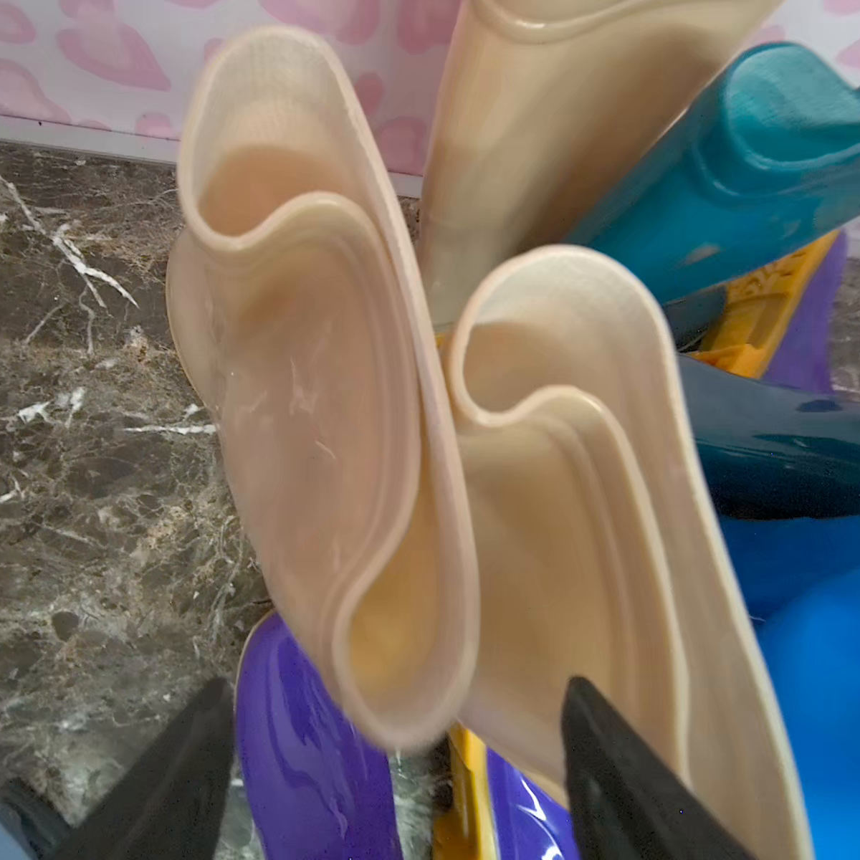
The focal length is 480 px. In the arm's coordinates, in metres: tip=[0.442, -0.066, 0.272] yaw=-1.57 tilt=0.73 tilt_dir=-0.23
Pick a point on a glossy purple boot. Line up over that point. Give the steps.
Glossy purple boot: pixel (317, 777)
Spot straight below the gripper: (395, 700)
Error right in the picture ~ -0.003 m
Error up in the picture ~ -0.088 m
Picture right, in the arm's axes = (cos(yaw), sin(yaw)) = (cos(-1.57), sin(-1.57)) = (0.001, -1.000)
Picture up, in the arm's axes = (-sin(yaw), cos(yaw)) = (1.000, 0.001)
Move = error right * picture right + error up * picture up = -0.003 * (0.001, -1.000) + (-0.088) * (1.000, 0.001) = (-0.088, 0.003) m
Target = tip + move = (0.442, -0.066) + (-0.088, 0.003) = (0.354, -0.063) m
Distance to move = sqrt((-0.088)**2 + 0.003**2) = 0.088 m
Lined up before moving (within 0.02 m)? 0.088 >= 0.02, so no
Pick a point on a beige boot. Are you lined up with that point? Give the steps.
Beige boot: pixel (570, 79)
Spot straight below the gripper: (395, 700)
Error right in the picture ~ 0.069 m
Error up in the picture ~ 0.180 m
Picture right, in the arm's axes = (cos(yaw), sin(yaw)) = (cos(-1.57), sin(-1.57)) = (0.001, -1.000)
Picture up, in the arm's axes = (-sin(yaw), cos(yaw)) = (1.000, 0.001)
Move = error right * picture right + error up * picture up = 0.069 * (0.001, -1.000) + 0.180 * (1.000, 0.001) = (0.180, -0.069) m
Target = tip + move = (0.442, -0.066) + (0.180, -0.069) = (0.622, -0.135) m
Distance to move = sqrt(0.180**2 + (-0.069)**2) = 0.193 m
Lined up (within 0.02 m)? 0.193 >= 0.02, so no
